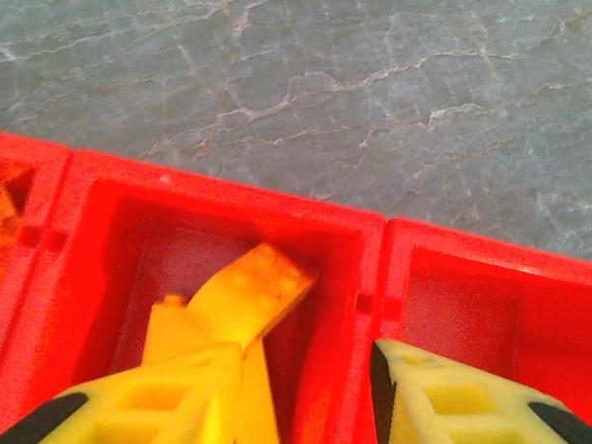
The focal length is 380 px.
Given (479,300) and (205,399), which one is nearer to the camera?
(205,399)

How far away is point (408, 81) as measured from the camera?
9.83 inches

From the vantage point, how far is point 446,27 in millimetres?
261

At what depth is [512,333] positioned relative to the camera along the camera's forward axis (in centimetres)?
22.2

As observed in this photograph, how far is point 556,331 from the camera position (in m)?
0.194

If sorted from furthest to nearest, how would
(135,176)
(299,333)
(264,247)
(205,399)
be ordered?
(299,333)
(264,247)
(135,176)
(205,399)

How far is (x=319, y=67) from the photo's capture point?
244mm

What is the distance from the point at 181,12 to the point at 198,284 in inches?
6.75

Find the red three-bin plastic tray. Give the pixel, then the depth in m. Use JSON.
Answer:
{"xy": [373, 267], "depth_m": 0.143}

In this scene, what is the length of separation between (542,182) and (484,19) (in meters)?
0.122

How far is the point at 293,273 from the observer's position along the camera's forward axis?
0.180 meters

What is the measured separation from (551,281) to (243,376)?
0.136 metres

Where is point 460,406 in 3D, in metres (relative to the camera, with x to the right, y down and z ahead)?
(0.031, 0.034, 0.071)

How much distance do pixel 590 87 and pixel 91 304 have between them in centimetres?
33.5

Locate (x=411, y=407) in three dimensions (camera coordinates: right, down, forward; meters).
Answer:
(0.019, 0.030, 0.062)

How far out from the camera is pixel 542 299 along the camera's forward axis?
7.79 inches

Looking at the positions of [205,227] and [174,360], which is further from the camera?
[205,227]

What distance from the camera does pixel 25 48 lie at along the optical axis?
0.225 meters
